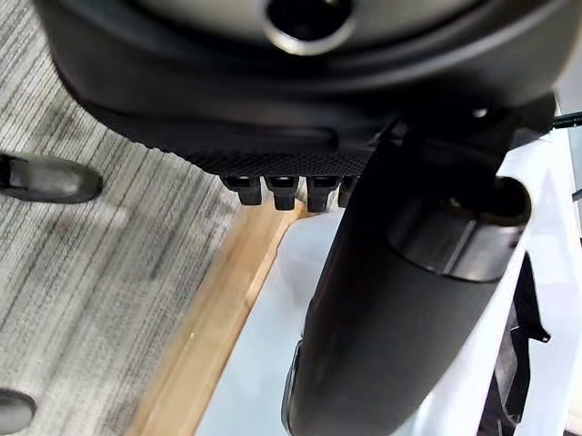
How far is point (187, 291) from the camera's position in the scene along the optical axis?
52.4 cm

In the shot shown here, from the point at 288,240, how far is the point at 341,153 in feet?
1.091

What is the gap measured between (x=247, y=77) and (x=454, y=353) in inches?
2.99

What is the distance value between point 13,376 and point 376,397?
59.0 centimetres

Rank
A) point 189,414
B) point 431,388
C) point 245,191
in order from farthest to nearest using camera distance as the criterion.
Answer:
point 189,414 > point 245,191 > point 431,388

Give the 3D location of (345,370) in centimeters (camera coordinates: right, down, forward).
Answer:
(1.1, 3.6, 7.2)

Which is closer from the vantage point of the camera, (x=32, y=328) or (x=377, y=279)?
(x=377, y=279)

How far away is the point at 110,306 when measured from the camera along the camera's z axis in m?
0.464

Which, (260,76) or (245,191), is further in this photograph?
(245,191)

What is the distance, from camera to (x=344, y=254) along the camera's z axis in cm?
6.4

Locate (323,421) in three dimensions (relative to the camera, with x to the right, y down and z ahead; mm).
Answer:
(6, 55, 80)

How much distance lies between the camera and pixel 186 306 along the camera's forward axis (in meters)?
0.525

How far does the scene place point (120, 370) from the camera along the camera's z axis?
478 mm

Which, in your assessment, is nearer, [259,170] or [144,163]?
[259,170]

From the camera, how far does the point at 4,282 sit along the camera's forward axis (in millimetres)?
395

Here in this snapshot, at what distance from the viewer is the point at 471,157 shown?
5.5 centimetres

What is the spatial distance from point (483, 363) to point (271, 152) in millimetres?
169

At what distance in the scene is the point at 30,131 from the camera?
398 millimetres

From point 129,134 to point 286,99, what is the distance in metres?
0.039

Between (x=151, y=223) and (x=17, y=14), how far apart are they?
348 mm

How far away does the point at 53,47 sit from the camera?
4.9 cm

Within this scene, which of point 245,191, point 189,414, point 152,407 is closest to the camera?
point 245,191

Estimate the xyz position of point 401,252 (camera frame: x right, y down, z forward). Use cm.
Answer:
(2.0, 0.4, 5.6)
